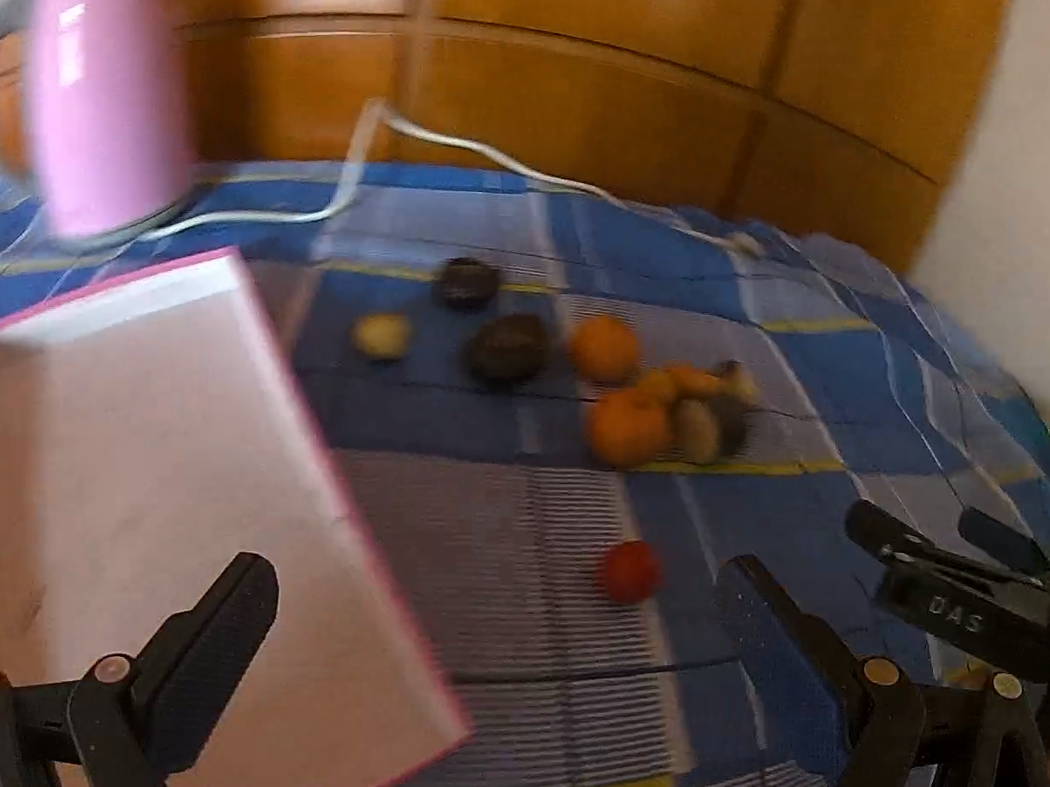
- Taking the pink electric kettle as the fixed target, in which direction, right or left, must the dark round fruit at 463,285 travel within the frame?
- left
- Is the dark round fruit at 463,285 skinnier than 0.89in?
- no
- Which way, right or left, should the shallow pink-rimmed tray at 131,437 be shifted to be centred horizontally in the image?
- right
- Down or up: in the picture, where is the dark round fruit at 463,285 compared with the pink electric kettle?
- down
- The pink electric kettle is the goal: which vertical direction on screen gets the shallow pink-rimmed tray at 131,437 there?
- up
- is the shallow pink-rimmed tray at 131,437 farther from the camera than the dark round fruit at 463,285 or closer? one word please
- closer
